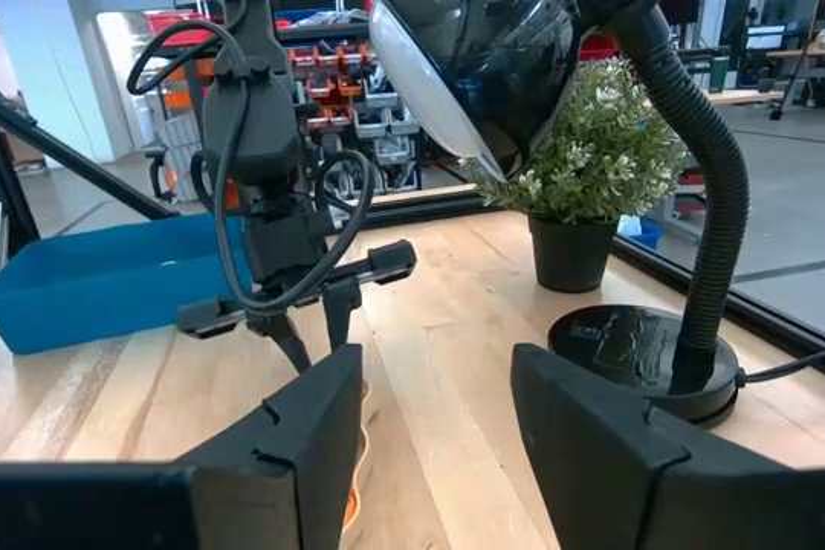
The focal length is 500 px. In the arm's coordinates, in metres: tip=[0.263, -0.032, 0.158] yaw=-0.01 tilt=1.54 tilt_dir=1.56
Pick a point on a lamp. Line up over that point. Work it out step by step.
Lamp: pixel (478, 58)
Going straight down, the gripper lands: below the picture
Error right in the picture ≈ 0.037 m
Error up in the picture ≈ 0.149 m
Picture right, in the arm's axes = (cos(yaw), sin(yaw)) = (cos(-0.01), sin(-0.01)) = (1.000, -0.010)
Picture up, in the arm's axes = (-sin(yaw), cos(yaw)) = (0.010, 1.000)
Move = error right * picture right + error up * picture up = 0.037 * (1.000, -0.010) + 0.149 * (0.010, 1.000) = (0.038, 0.149) m
Goal = tip + move = (0.263, -0.032) + (0.038, 0.149) = (0.301, 0.117) m
Distance to move = sqrt(0.038^2 + 0.149^2) = 0.154 m
Lined up to begin with (within 0.02 m)? 0.154 >= 0.02, so no
